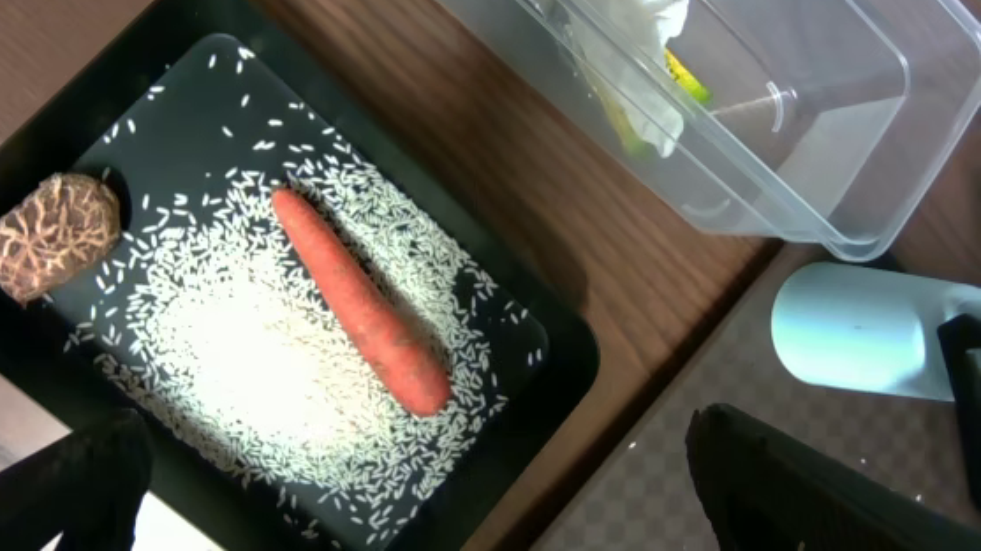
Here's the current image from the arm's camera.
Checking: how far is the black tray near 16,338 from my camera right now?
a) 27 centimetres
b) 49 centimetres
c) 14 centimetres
a
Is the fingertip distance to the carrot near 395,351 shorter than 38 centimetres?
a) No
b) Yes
b
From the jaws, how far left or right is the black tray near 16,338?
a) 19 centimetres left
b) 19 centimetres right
a
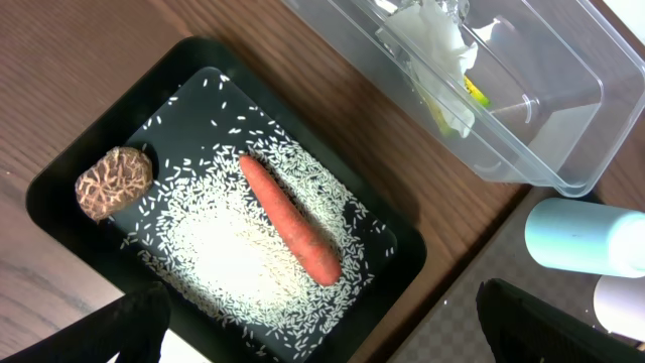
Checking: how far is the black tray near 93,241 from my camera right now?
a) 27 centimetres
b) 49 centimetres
a
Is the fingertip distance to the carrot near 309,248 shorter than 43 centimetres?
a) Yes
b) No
a
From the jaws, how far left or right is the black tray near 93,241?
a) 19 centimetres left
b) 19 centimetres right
a
